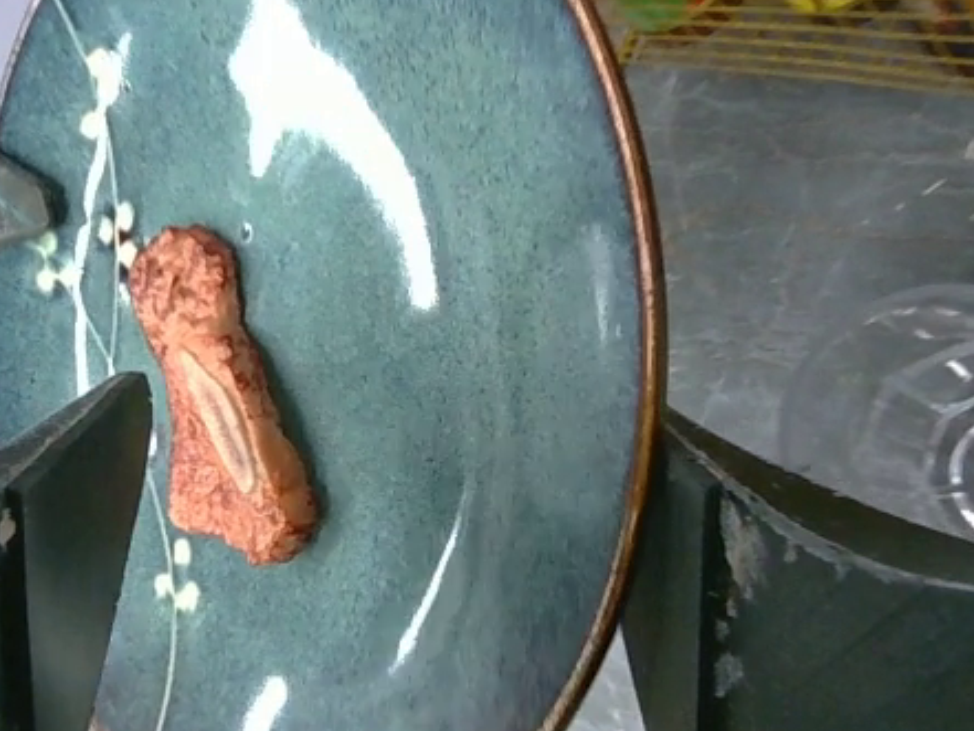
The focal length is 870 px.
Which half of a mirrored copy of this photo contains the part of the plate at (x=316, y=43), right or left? Right.
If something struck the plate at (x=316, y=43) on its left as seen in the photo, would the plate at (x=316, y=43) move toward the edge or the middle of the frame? The middle.
